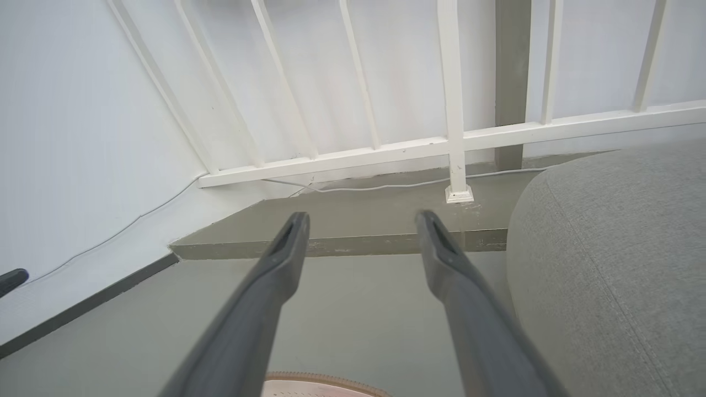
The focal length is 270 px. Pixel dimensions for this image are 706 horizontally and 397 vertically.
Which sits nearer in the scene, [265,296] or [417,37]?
[265,296]

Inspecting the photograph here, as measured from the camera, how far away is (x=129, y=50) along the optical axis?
28.57 inches

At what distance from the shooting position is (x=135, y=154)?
2.701ft

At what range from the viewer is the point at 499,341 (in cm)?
6.0

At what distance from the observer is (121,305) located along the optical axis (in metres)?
0.884

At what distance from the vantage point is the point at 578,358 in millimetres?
228

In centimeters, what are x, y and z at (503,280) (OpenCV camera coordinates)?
(33.4, 18.0, 59.0)

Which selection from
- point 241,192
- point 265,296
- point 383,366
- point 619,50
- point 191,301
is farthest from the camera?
point 241,192

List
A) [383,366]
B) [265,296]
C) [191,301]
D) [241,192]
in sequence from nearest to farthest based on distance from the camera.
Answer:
1. [265,296]
2. [383,366]
3. [191,301]
4. [241,192]

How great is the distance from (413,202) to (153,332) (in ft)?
2.726

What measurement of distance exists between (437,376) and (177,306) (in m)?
0.755

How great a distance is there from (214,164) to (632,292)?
1.024m

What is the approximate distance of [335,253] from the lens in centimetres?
79.4

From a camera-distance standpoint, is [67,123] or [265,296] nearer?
[265,296]

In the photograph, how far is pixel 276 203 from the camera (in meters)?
1.044

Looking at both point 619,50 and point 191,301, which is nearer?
point 619,50

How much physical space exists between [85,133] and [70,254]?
1.309 ft

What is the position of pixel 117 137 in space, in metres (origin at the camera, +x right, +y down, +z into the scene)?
(-0.702, -0.183, 0.784)

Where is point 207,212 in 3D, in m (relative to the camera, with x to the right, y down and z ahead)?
(-0.541, 0.053, 1.007)

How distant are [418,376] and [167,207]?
92.7 cm

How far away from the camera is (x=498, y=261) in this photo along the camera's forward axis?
632mm

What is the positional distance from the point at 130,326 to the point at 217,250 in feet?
1.049

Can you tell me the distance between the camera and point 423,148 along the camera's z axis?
69.3 cm
